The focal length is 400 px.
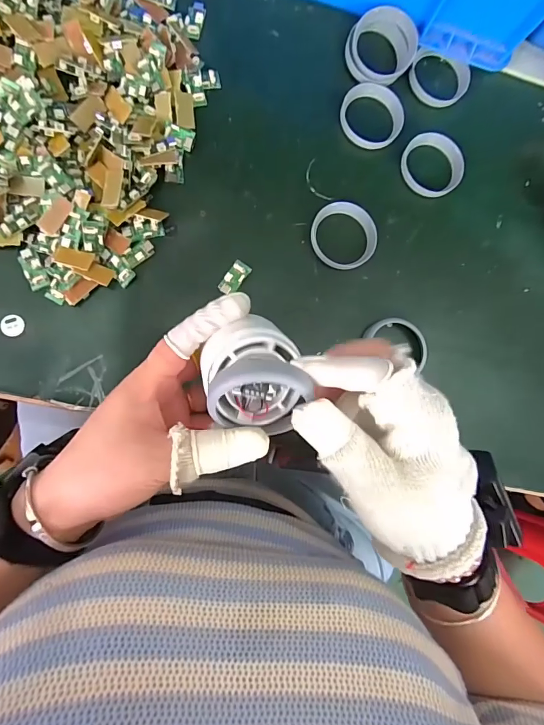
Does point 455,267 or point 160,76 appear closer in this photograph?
point 160,76

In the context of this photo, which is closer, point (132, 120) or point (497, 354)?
point (132, 120)

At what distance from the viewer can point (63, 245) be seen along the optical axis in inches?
12.65

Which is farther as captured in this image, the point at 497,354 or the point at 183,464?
the point at 497,354

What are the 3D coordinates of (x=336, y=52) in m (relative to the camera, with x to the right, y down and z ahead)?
(0.062, -0.296, 0.387)

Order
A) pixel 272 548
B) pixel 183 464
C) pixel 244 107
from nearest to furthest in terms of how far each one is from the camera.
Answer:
1. pixel 183 464
2. pixel 272 548
3. pixel 244 107

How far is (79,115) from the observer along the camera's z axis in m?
0.339

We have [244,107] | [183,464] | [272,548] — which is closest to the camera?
[183,464]

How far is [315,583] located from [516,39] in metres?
0.498

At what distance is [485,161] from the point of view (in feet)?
1.341

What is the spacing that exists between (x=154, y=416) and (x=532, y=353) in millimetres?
358

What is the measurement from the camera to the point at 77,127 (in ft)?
1.110

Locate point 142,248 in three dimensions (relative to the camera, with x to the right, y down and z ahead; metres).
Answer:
(-0.106, -0.093, 0.330)

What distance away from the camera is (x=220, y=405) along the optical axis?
9.06 inches

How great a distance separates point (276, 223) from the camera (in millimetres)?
364

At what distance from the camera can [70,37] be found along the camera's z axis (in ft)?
1.109

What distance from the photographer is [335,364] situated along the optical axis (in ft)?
0.689

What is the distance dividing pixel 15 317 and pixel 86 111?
18.3 cm

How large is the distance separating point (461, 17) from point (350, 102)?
0.401 feet

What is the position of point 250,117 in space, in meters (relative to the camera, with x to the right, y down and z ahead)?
(-0.019, -0.223, 0.368)

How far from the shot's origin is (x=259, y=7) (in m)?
0.378

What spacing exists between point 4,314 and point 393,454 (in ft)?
1.016

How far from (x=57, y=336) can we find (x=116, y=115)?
194 millimetres
